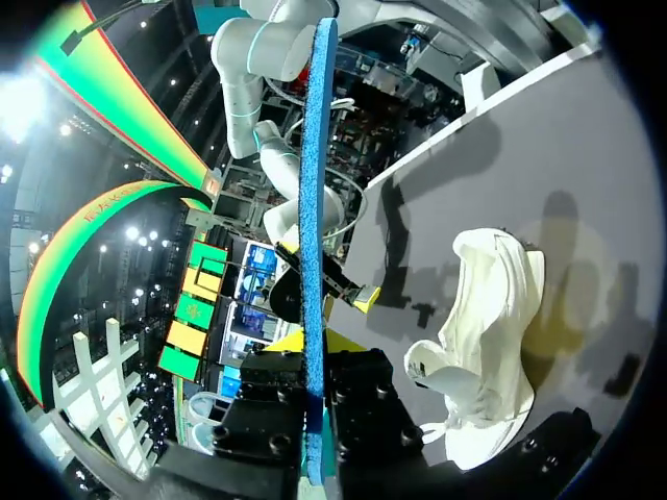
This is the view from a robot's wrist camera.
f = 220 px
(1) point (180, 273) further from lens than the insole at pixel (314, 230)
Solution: yes
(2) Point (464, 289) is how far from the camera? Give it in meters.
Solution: around 0.222 m
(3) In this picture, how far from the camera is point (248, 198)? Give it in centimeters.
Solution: around 215.9 cm
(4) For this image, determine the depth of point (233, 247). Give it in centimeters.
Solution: around 701.5 cm
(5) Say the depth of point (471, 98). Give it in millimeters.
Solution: around 591 mm
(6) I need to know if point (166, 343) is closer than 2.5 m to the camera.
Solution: no
